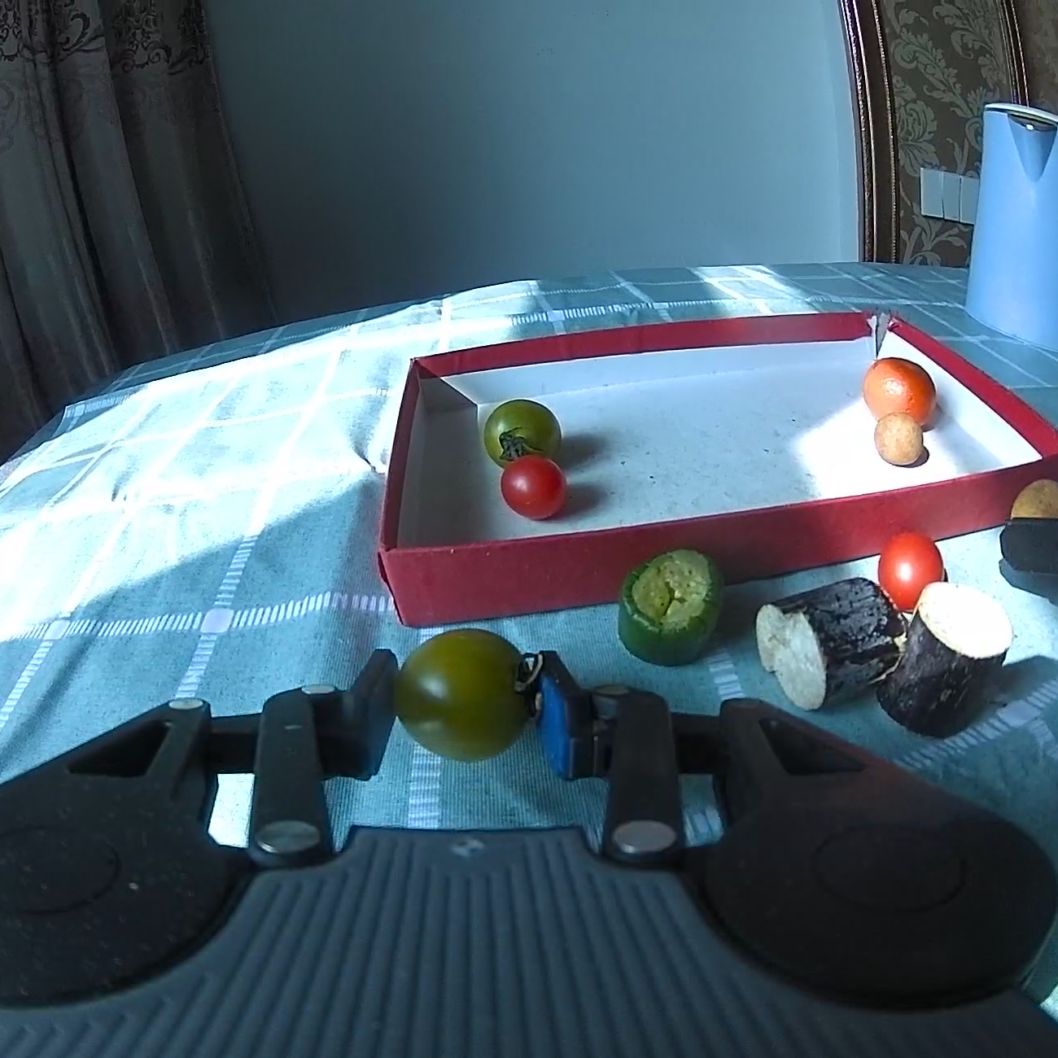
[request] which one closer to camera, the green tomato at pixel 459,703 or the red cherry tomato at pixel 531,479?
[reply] the green tomato
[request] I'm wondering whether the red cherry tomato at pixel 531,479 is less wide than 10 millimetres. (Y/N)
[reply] N
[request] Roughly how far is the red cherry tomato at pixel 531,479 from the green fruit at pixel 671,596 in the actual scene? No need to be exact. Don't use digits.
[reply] eighty-four millimetres
